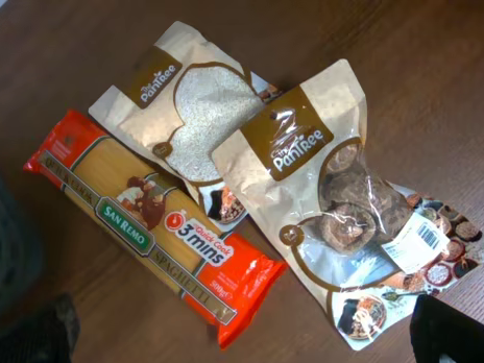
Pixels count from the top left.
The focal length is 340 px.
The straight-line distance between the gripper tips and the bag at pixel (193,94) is 31 cm.
